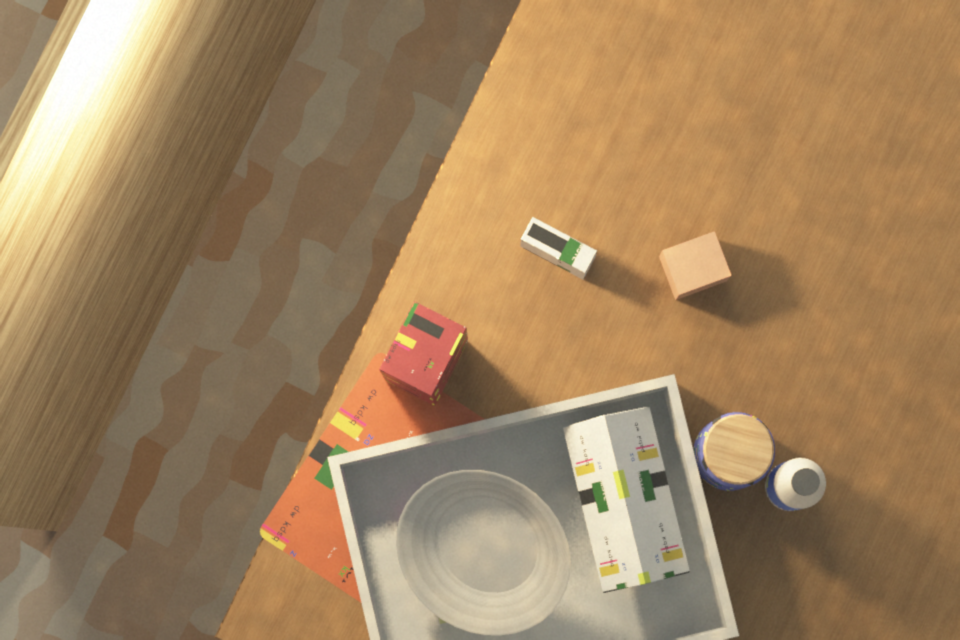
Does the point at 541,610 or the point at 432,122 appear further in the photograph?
the point at 432,122

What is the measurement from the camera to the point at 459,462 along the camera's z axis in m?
3.073

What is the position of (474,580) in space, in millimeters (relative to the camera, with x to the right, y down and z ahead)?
(-6, 292, 3005)

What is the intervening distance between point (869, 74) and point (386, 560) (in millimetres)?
794

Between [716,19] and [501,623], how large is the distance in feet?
2.444

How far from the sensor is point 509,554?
2.981m

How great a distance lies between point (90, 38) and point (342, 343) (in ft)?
4.057

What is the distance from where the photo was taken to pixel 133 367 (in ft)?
12.468

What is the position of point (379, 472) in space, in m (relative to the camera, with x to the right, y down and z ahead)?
(-0.115, 0.175, 3.073)

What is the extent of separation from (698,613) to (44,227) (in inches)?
33.85

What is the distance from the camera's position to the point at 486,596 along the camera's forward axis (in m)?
3.006

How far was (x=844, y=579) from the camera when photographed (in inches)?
120.54

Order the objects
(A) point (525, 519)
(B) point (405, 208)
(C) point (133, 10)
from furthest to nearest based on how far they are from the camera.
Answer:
1. (B) point (405, 208)
2. (A) point (525, 519)
3. (C) point (133, 10)

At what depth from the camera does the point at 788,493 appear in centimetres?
293.8

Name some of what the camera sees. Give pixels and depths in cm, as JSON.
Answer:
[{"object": "box", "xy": [626, 499], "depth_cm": 297.0}]

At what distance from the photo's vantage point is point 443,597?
118.57 inches

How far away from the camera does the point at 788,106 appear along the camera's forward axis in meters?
3.113

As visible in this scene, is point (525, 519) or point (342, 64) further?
point (342, 64)
